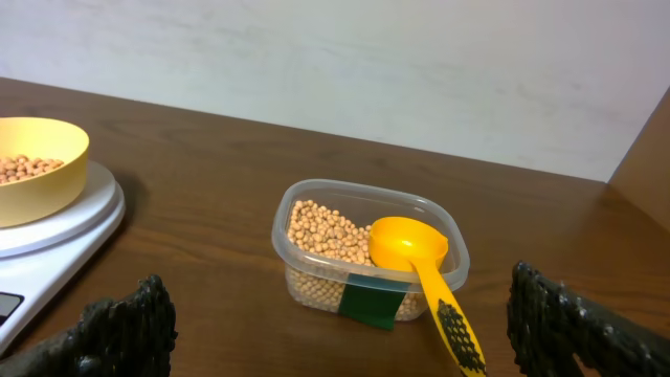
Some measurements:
Considering the scale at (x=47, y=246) and the bowl at (x=40, y=137), the one nearest the gripper tips turns out to be the scale.
